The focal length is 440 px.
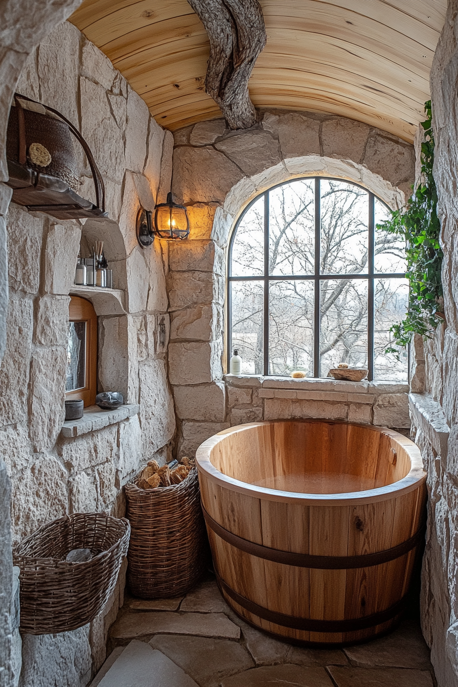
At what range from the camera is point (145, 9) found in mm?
1712

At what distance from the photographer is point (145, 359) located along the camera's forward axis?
2605mm

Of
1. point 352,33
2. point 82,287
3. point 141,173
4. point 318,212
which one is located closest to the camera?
point 352,33

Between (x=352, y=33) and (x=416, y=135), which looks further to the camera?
(x=416, y=135)

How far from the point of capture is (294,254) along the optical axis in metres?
3.06

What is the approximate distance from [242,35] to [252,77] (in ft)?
1.73

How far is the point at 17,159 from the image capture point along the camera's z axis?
4.37 ft

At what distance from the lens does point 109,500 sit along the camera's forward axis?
2141 millimetres

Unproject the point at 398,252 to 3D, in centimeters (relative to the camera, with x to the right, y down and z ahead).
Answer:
(110, -59, 287)

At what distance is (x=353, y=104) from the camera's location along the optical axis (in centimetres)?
238

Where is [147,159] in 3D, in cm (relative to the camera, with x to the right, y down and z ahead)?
(-47, -106, 256)

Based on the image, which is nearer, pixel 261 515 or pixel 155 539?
pixel 261 515

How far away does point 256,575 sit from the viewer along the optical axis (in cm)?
194

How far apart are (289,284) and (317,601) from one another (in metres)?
1.93

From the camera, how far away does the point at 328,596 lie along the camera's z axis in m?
1.84

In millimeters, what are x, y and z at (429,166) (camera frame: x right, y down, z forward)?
(860, -759, 1903)

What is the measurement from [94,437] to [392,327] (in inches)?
65.7

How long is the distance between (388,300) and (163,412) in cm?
163

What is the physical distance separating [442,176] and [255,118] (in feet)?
5.39

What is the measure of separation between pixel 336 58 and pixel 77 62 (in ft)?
3.60

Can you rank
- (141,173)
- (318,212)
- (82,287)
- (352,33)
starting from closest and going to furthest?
(352,33) → (82,287) → (141,173) → (318,212)

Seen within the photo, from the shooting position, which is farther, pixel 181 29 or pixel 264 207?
pixel 264 207

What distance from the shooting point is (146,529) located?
7.36 feet
